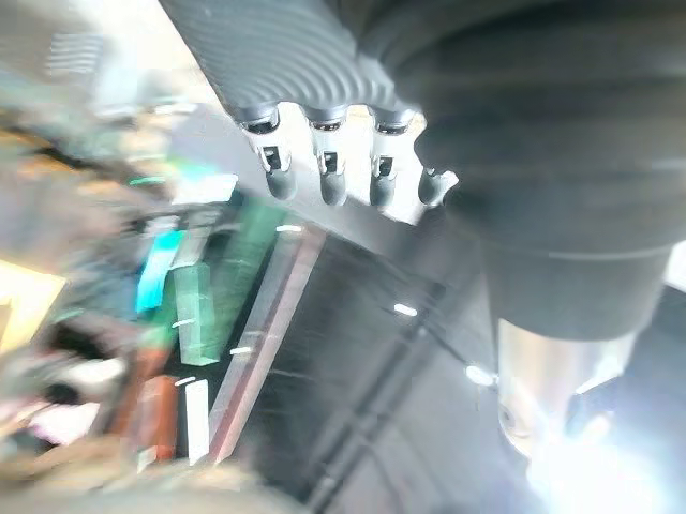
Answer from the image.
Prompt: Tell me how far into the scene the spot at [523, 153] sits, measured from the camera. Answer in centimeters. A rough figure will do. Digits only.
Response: 7

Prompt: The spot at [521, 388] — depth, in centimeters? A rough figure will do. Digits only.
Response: 13

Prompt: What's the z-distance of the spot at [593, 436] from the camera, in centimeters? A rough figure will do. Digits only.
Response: 19

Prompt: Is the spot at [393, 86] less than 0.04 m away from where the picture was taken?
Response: no

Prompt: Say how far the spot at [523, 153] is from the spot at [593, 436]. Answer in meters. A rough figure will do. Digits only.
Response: 0.20

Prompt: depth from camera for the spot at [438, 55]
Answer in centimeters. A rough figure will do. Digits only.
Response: 6

